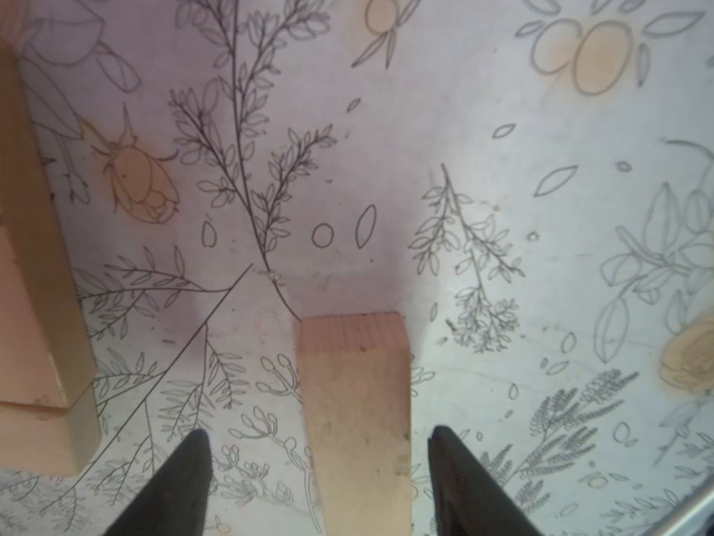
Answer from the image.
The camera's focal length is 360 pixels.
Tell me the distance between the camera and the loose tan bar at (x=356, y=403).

99 mm

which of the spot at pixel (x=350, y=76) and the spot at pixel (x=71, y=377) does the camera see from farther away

the spot at pixel (x=71, y=377)

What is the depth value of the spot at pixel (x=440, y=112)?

82 mm

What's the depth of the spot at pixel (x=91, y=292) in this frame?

99 mm

